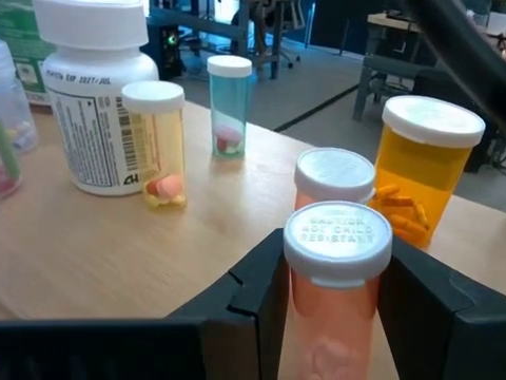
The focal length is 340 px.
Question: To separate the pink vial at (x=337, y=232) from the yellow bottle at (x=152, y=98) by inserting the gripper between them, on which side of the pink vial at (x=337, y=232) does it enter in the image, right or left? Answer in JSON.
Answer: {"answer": "left"}

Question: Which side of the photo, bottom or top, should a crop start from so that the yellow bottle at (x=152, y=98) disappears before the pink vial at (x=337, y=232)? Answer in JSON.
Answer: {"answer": "top"}

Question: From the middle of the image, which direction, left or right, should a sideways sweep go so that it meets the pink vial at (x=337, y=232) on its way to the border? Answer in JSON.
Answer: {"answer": "right"}

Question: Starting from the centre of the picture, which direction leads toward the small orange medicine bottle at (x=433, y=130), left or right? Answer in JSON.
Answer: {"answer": "right"}

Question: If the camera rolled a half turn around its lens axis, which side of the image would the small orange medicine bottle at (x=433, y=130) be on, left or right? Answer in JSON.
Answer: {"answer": "left"}

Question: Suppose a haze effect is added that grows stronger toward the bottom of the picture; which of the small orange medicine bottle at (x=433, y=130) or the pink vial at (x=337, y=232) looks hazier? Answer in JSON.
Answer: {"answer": "the pink vial"}

